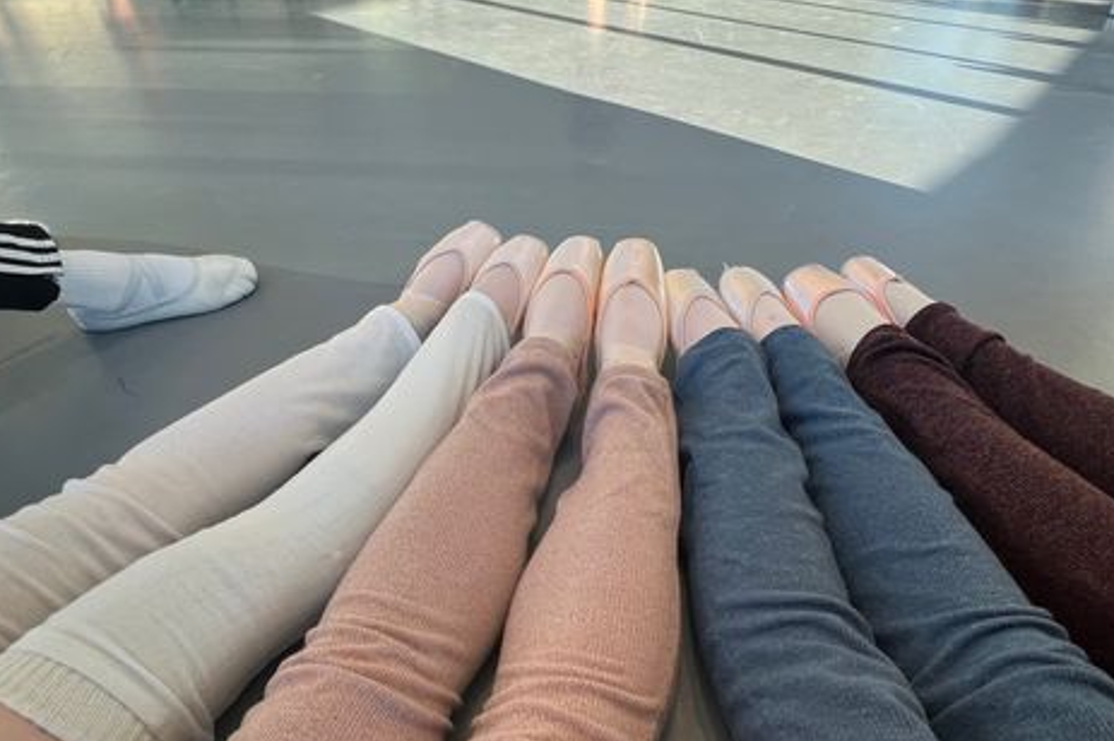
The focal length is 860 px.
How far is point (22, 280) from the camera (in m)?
1.030
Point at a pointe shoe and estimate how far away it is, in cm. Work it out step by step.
Location: (626, 309)
Edge pixels: (629, 362), (636, 239)
Size in the image = √((636 - 629)² + (362 - 239)²) = 123 px
True size ≈ 14.7 cm
Depth = focal length · true size / size in the image = 860 · 14.7 / 123 = 102.8 cm
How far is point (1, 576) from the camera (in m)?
0.640
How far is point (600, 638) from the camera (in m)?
0.612
